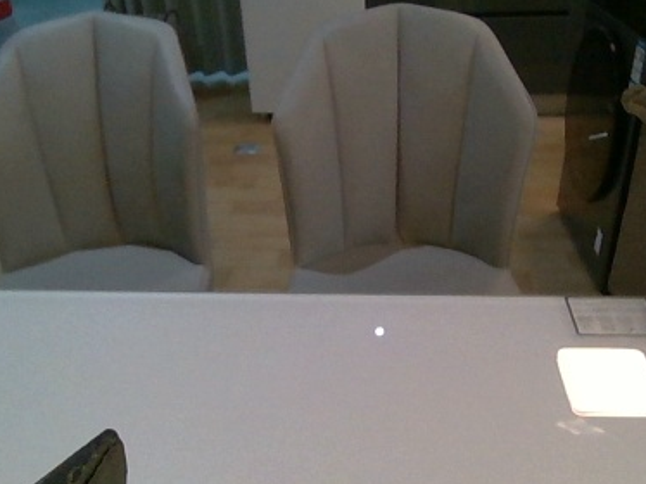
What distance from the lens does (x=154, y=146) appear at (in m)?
1.176

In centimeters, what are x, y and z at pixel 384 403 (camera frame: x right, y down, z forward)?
(5.7, 15.0, 62.9)

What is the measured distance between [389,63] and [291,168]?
0.754 feet

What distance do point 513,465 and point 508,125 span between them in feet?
2.112

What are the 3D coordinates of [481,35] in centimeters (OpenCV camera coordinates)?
(24.7, -32.0, 109.2)

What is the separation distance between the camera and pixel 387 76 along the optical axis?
1.127m

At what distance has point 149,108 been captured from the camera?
3.798ft

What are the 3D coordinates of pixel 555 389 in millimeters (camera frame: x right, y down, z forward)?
(222, 141, 638)

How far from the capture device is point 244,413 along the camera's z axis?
2.045 feet

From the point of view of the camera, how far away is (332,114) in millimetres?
1130

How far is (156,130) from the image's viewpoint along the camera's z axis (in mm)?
1163

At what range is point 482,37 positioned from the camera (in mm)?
1091

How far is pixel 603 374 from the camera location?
2.150ft

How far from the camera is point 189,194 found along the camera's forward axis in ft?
3.902
